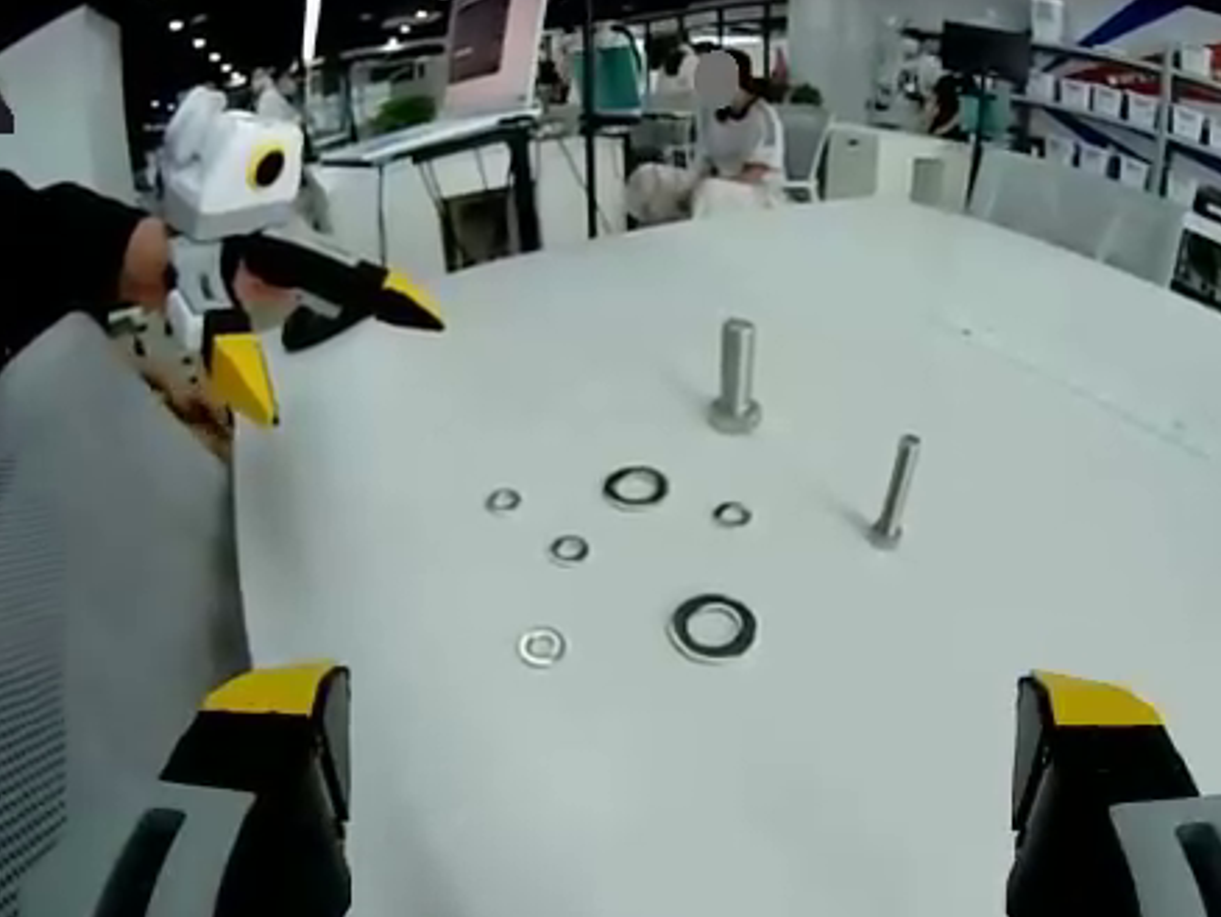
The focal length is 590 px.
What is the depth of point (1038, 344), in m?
0.477
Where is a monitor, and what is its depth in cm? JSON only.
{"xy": [494, 20], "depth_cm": 75.9}
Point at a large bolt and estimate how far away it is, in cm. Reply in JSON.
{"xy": [737, 411], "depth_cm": 35.9}
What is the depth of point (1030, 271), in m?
0.686
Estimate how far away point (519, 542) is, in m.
0.280
